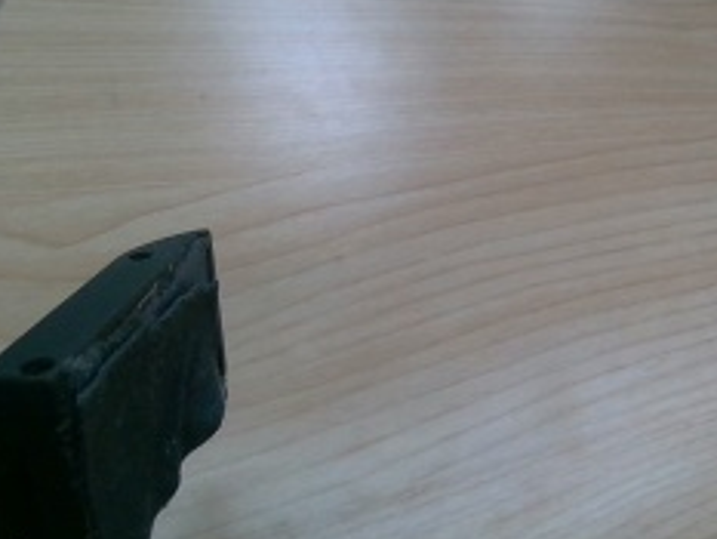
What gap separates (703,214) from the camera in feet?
0.608

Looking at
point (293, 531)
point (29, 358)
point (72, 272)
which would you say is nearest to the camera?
point (29, 358)

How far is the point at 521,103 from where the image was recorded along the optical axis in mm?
209

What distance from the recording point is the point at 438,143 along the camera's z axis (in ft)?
0.628

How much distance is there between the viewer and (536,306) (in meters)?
0.156

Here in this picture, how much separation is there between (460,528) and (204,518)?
45mm

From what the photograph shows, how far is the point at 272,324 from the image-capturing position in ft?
0.476

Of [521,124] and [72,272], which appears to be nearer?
[72,272]

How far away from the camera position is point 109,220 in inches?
6.27

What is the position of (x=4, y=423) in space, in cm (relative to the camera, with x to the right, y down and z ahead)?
(-3.2, 1.4, 6.6)

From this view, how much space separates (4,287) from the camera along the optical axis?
0.145 meters

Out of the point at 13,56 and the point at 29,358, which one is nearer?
the point at 29,358

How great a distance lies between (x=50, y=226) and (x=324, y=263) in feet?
0.198

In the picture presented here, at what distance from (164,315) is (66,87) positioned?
0.131 meters

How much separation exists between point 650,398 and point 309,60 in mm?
140

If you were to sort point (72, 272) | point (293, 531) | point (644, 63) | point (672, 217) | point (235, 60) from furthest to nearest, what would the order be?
point (644, 63), point (235, 60), point (672, 217), point (72, 272), point (293, 531)

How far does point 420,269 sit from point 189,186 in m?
0.060

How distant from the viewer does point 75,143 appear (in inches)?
6.85

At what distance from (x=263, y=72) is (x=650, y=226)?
12.2 centimetres

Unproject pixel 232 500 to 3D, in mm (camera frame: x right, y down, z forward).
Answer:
(-22, 40, 121)

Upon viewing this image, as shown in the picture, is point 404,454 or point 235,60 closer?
point 404,454

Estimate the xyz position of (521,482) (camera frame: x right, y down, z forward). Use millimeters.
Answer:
(32, 41, 127)

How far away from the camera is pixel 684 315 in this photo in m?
0.159
